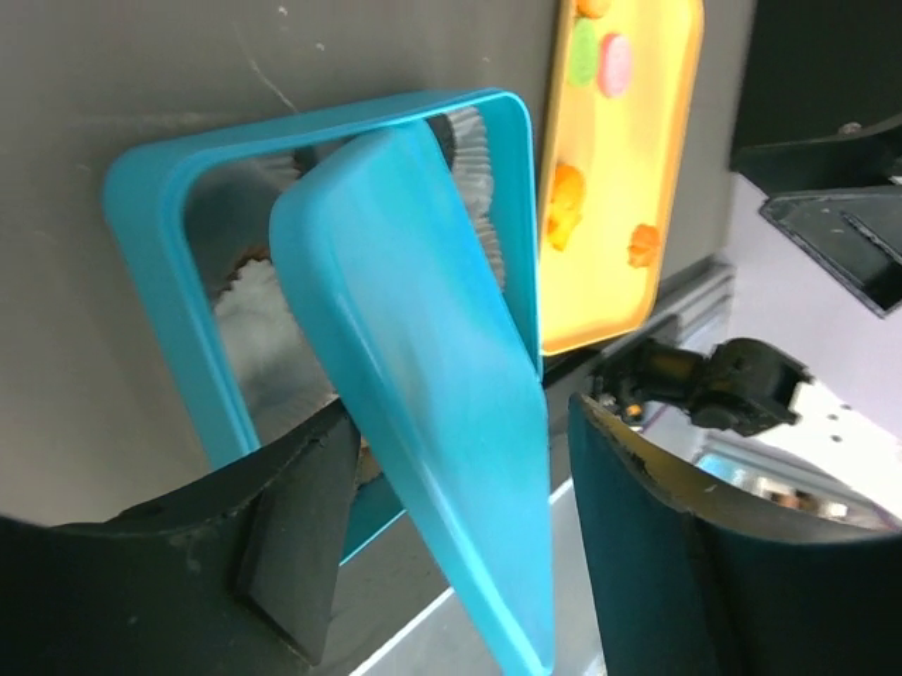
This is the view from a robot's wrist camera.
How far should you strafe to line up with the yellow tray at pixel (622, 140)? (Unit: inches) Use a full sentence.
Centering the tool tip on the yellow tray calls for a sideways translation of 5.3 in to the right.
Should the TCP slide left or right to align with the pink round? Use a full sentence.
Horizontally, the pink round is offset from the gripper to the right.
am i left of the lid at pixel (389, 288)
Yes or no?
no
Please estimate how far the lid at pixel (389, 288) lies ahead of the gripper tips along its pointing axis. (Unit: inches) Use a full sentence.
The gripper's remaining advance to be level with the lid at pixel (389, 288) is 0.9 in.
